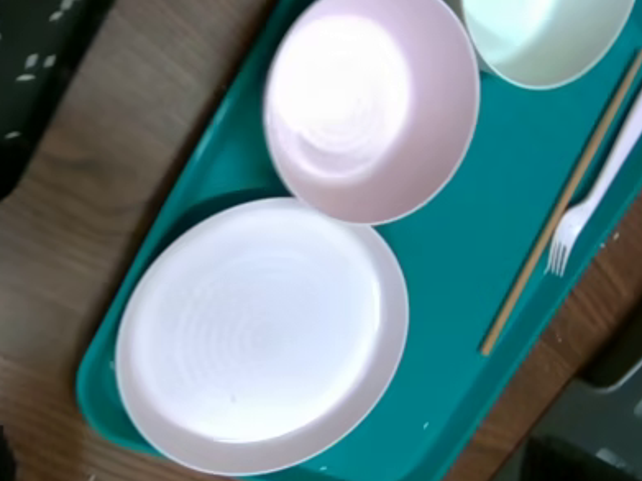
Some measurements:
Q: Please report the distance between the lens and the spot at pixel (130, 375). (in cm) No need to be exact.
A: 30
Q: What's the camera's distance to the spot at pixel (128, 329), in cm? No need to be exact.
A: 29
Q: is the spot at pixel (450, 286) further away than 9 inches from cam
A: yes
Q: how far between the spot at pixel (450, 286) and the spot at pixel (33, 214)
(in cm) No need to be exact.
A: 28
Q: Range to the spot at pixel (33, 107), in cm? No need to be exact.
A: 25
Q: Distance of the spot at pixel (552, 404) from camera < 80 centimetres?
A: yes
